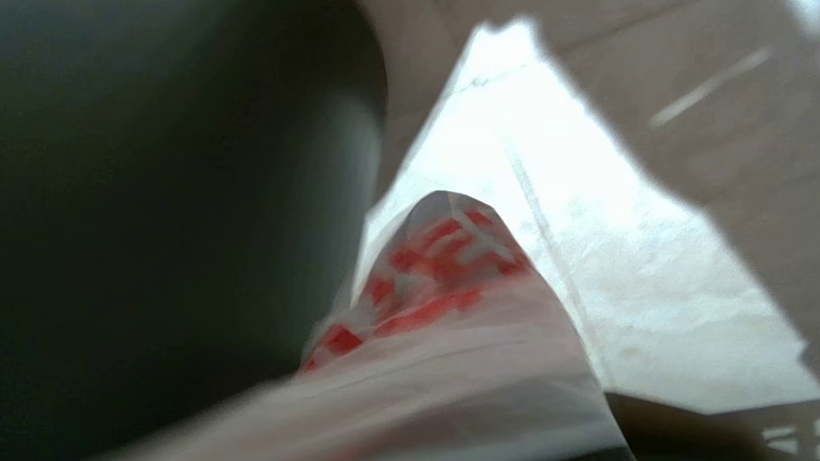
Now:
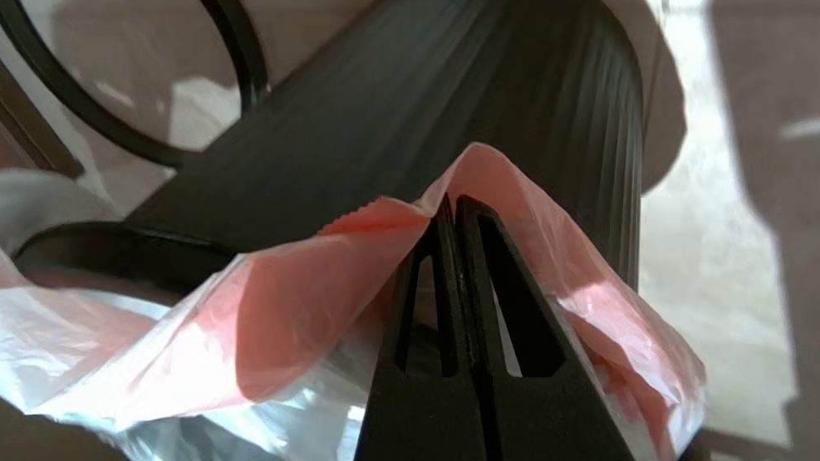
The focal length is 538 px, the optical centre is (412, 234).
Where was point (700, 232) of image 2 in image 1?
[621, 242]
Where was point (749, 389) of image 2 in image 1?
[755, 358]
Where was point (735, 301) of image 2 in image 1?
[690, 287]
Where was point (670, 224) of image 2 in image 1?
[591, 246]
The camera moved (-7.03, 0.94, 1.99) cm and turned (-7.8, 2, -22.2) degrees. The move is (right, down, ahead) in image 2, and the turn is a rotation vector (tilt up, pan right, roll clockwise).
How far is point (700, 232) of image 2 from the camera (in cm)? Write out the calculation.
In image 1: (621, 242)
Lens distortion: small
With the camera's turn undone = (621, 242) rotated by (7.8, -2, 22.2) degrees = (595, 245)
Shift in x = 595 - 700 = -105 px
Pixels from centre = 595 - 412 = 183 px
Depth = (focal length * move right - pixels from centre * move ahead) / shift = (538 * (-7.03) - 183 * 1.99) / (-105) = (-3782.14 - 364.17) / (-105) = -4146.31 / (-105) = 39.5 cm
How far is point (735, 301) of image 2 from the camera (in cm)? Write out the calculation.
In image 1: (690, 287)
Lens distortion: small
With the camera's turn undone = (690, 287) rotated by (7.8, -2, 22.2) degrees = (637, 309)
Shift in x = 637 - 735 = -98 px
Pixels from centre = 637 - 412 = 225 px
Depth = (focal length * move right - pixels from centre * move ahead) / shift = (538 * (-7.03) - 225 * 1.99) / (-98) = (-3782.14 - 447.75) / (-98) = -4229.89 / (-98) = 43.2 cm
